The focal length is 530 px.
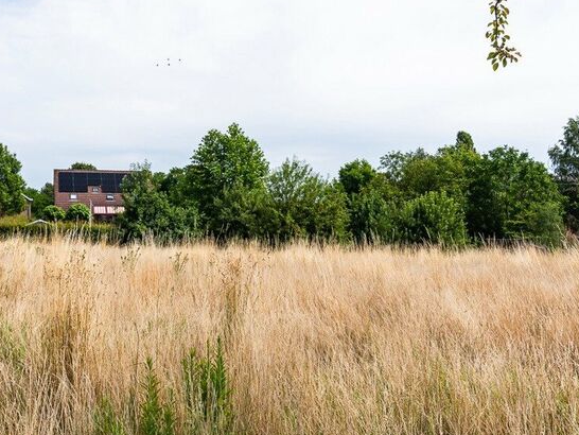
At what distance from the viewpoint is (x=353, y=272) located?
7324mm

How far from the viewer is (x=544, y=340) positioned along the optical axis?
3.99 meters

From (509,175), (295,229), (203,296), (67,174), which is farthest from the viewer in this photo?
(67,174)

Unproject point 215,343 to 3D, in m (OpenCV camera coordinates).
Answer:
(-0.44, 0.74, 3.08)

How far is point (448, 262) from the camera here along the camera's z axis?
8904 millimetres

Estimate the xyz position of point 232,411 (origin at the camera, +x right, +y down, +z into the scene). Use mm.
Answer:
(-232, 766, 2079)

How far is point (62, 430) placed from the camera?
2047 millimetres

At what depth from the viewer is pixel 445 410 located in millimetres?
2476

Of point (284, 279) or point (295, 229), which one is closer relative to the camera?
point (284, 279)

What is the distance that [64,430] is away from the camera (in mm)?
2052

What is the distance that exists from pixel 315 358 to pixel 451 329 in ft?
4.37

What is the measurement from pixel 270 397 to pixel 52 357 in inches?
54.2

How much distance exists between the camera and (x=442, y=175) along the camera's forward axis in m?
39.0

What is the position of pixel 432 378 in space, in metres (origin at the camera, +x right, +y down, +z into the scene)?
(0.68, 0.79, 2.74)

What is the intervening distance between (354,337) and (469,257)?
667 centimetres

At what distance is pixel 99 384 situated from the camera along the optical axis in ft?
7.82

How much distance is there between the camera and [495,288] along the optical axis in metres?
6.06

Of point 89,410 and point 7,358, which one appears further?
point 7,358

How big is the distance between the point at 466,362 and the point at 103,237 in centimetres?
994

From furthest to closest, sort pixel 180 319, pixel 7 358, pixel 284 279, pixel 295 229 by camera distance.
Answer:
pixel 295 229, pixel 284 279, pixel 180 319, pixel 7 358

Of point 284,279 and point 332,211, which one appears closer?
point 284,279

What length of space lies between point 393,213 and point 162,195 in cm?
643

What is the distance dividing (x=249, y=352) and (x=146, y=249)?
6.08m
